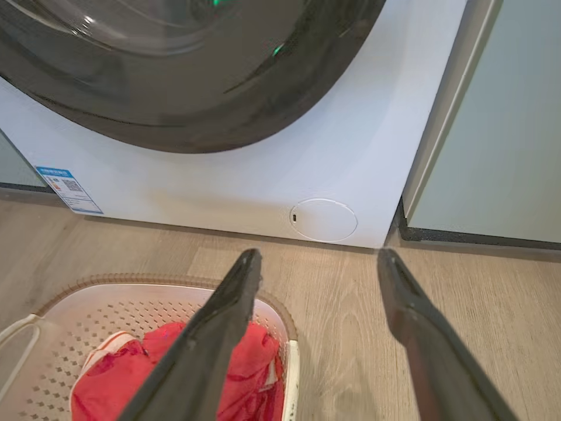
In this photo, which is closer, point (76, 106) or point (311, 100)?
point (311, 100)

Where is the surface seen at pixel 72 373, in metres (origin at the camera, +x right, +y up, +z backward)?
(-0.254, -0.199, -0.371)

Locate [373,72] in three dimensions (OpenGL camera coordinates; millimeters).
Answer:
(95, 142, -285)

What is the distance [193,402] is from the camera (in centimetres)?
6.6

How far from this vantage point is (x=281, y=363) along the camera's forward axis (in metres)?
0.35

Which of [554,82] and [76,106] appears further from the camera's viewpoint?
[76,106]

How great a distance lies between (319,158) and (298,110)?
10.2 centimetres

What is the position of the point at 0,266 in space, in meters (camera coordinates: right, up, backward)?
(-0.535, -0.108, -0.589)

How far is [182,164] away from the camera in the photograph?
0.44 meters

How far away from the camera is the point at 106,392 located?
1.173ft

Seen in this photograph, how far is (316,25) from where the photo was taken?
235 mm

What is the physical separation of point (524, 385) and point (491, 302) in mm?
132

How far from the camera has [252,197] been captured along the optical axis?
18.44 inches

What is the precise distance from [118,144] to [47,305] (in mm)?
225

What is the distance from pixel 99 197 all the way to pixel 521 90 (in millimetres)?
662

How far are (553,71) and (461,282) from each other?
0.37 metres

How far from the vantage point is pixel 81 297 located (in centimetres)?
36.6

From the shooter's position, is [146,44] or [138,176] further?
[138,176]

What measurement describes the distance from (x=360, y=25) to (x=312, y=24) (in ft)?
0.13

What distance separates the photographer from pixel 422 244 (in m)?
0.55

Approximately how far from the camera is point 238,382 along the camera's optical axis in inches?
13.60

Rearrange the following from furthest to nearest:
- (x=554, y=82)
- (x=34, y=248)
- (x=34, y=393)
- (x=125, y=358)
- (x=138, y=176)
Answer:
(x=34, y=248), (x=138, y=176), (x=125, y=358), (x=34, y=393), (x=554, y=82)

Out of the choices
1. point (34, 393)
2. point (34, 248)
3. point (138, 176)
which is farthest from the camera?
point (34, 248)
